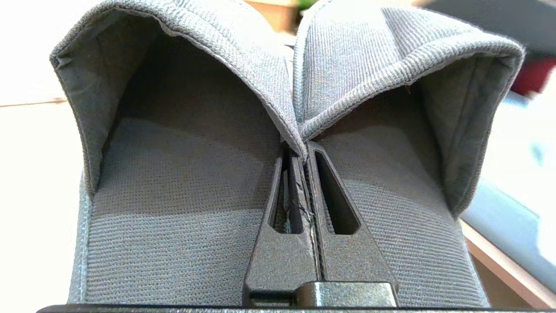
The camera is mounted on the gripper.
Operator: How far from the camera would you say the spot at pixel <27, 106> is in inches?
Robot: 46.3 inches
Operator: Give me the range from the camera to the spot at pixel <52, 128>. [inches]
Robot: 43.5 inches
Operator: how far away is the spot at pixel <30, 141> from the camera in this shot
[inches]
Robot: 40.2 inches
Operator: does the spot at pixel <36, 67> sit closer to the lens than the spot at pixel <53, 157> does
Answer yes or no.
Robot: No
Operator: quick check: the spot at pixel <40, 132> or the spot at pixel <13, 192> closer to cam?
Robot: The spot at pixel <13, 192>
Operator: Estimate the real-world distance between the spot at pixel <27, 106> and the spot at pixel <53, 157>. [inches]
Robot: 15.1 inches
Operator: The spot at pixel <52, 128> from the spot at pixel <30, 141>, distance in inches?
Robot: 4.1 inches
